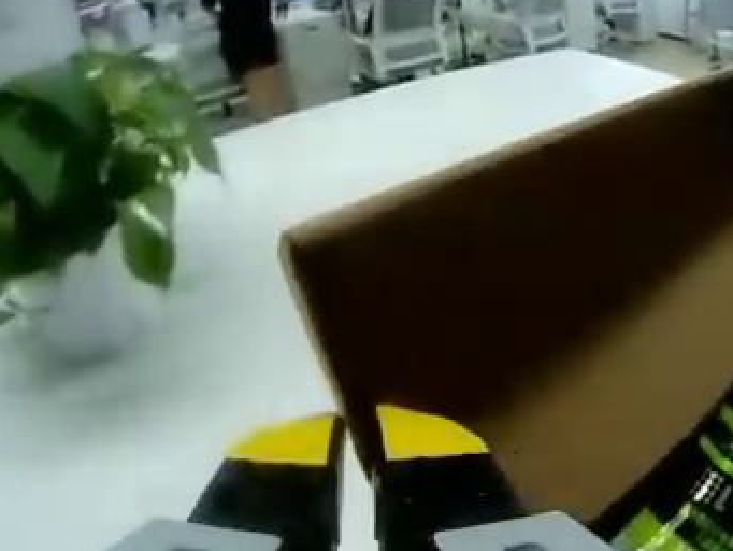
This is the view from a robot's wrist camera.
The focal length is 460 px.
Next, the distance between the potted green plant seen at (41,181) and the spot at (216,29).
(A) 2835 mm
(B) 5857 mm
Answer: A
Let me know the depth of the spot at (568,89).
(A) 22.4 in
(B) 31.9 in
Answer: B
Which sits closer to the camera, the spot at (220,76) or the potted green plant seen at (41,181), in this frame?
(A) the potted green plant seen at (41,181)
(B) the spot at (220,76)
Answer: A
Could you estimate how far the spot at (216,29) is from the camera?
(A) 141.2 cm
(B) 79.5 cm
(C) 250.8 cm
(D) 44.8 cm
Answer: C
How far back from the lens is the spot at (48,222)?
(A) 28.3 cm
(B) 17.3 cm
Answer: A
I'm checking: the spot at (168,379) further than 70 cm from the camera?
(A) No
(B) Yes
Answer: A
